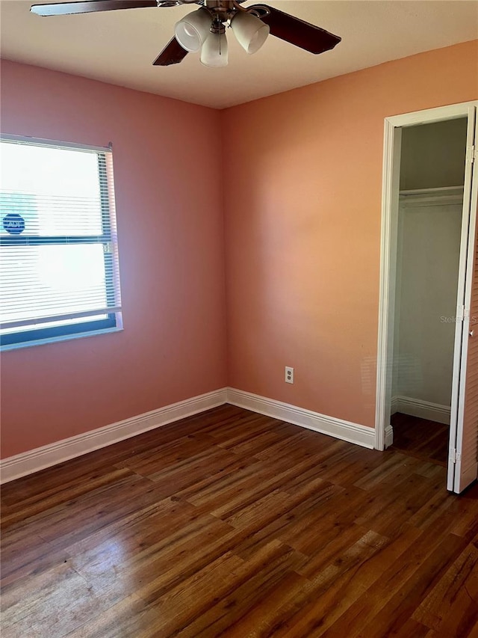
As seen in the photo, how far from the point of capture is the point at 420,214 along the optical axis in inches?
142

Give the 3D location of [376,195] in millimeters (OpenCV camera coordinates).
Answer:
(886, -797, 3033)

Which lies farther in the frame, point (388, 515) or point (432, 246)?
point (432, 246)

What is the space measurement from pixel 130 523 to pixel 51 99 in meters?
2.56

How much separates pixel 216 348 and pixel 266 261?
917 mm

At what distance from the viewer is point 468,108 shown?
2562 millimetres

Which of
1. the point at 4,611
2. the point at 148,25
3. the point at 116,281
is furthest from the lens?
the point at 116,281

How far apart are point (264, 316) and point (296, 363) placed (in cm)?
48

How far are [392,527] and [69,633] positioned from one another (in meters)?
1.56

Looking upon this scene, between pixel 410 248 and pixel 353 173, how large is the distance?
2.90ft

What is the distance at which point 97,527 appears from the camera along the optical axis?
2.46 metres

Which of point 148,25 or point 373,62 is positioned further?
point 373,62

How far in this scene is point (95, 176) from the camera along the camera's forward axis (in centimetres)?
320

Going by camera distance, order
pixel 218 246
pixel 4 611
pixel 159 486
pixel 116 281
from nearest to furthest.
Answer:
pixel 4 611 → pixel 159 486 → pixel 116 281 → pixel 218 246

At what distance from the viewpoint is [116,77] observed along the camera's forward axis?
3047mm

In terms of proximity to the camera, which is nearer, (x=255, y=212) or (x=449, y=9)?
(x=449, y=9)

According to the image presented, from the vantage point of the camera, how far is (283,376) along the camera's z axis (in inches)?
149

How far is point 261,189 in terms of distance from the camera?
3.72 m

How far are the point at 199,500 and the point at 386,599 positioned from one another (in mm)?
1127

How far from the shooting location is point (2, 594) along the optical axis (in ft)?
6.58

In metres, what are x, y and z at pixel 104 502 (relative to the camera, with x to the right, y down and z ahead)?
(-0.77, 1.05, 2.68)

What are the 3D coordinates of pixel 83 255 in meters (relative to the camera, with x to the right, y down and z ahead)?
(-1.05, -0.43, 3.17)

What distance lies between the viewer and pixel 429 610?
6.16ft
